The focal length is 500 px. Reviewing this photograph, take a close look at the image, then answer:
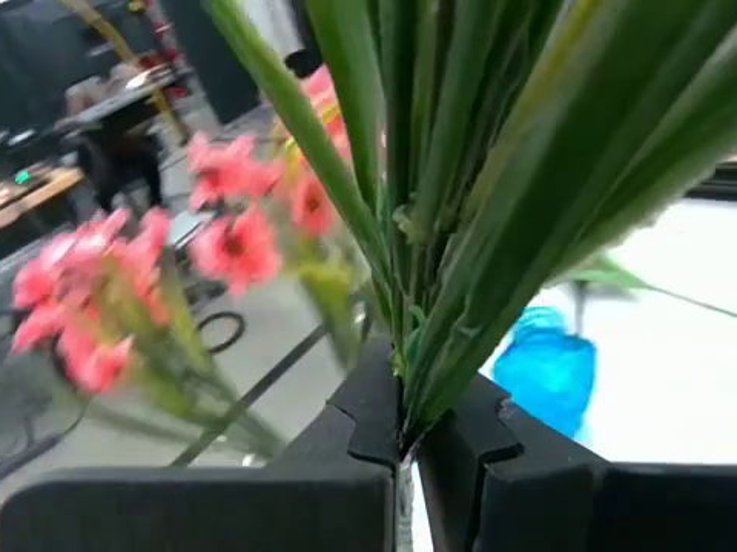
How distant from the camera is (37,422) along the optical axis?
2.13 metres

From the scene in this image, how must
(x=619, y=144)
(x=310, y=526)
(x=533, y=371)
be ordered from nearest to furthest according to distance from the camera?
(x=310, y=526) → (x=619, y=144) → (x=533, y=371)

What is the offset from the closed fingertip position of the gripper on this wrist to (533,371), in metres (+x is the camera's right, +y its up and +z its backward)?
(0.128, -0.058, -0.300)

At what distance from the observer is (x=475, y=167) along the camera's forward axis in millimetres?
73

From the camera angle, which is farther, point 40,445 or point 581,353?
point 40,445

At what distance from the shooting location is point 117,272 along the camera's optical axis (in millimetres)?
263

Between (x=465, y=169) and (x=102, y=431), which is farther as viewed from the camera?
(x=102, y=431)

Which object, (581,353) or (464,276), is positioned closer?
(464,276)

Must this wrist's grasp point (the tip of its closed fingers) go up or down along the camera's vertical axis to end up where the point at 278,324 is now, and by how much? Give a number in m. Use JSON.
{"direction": "down", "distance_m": 0.212}

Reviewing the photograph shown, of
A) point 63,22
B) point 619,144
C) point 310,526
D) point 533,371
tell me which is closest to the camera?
point 310,526

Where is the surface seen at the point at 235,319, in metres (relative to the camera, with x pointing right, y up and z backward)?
(-0.681, -0.224, -2.525)

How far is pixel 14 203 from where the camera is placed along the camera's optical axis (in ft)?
5.35

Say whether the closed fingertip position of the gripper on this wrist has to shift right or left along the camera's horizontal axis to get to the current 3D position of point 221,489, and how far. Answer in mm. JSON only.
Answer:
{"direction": "left", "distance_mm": 17}

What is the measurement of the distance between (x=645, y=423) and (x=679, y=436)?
27 millimetres

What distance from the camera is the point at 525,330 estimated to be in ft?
1.42

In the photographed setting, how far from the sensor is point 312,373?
2001mm

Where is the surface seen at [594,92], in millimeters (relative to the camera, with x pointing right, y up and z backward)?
(26, 21, -58)

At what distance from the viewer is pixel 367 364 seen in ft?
0.29

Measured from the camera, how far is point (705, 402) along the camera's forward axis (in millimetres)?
452

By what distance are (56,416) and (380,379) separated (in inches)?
100.10

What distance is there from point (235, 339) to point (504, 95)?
2.43 m

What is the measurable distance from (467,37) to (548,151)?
0.064 ft

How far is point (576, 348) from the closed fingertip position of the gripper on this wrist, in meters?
0.35

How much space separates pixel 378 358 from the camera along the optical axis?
9.4cm

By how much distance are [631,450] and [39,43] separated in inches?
96.39

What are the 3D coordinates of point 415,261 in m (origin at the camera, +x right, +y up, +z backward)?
(0.007, 0.002, -0.080)
